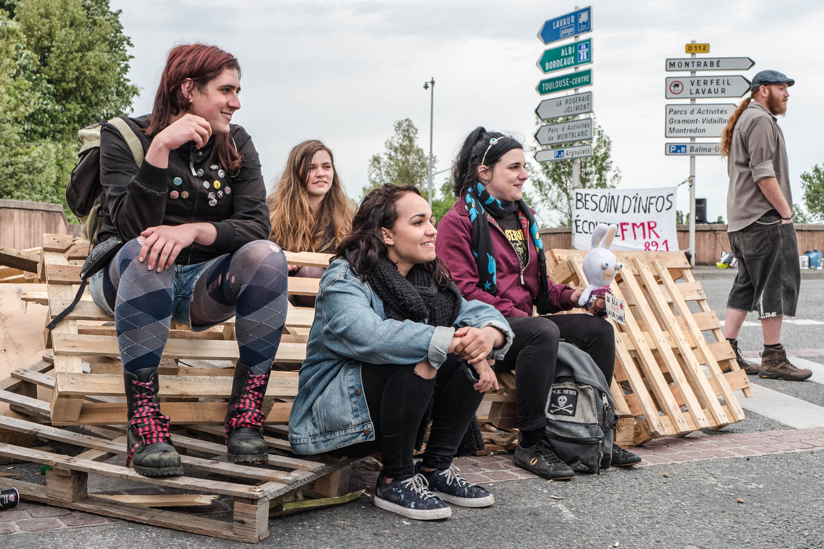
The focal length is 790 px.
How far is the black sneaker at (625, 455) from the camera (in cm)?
378.1
